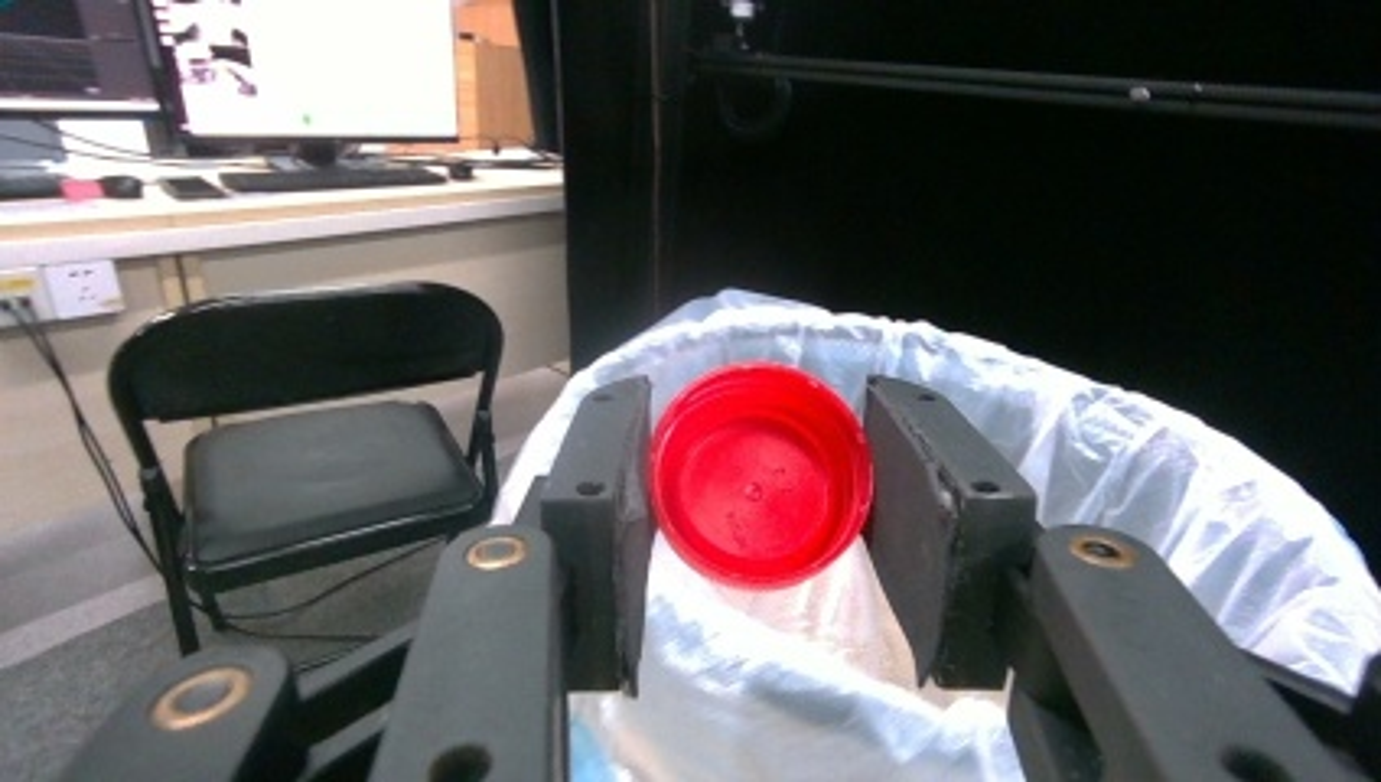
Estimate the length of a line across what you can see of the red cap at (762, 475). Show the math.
True size ~ 3.0 cm
Edge pixels: (762, 363), (762, 588)
Apparent size = 588 - 363 = 225 px
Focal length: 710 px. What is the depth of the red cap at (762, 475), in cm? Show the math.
Distance from the camera = focal length * true size / apparent size = 710 * 3.0 / 225 = 9.5 cm
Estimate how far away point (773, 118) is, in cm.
150.6
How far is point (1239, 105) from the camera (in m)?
0.931
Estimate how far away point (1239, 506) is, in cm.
22.5
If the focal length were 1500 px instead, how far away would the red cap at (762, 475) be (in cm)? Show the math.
Distance from the camera = focal length * true size / apparent size = 1500 * 3.0 / 225 = 20.0 cm
